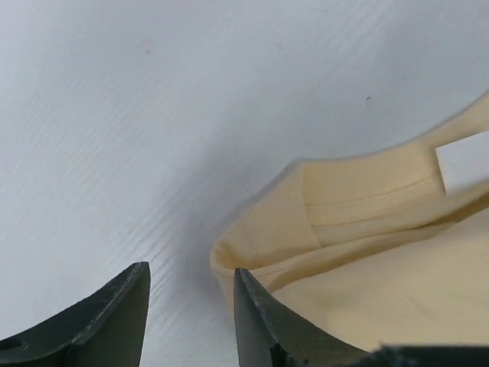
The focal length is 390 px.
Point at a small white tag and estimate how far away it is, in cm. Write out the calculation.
Position in the image: (468, 160)
Edges: (463, 139), (477, 184)
Span in pixels = √((477 − 463)² + (184 − 139)²) = 47 px
Real span ≈ 2.3 cm
Distance from the camera = focal length × real span / span in pixels = 390 × 2.3 / 47 = 19.1 cm
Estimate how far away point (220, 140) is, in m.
0.200
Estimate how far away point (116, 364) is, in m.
0.100
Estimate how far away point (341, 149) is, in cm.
19.5
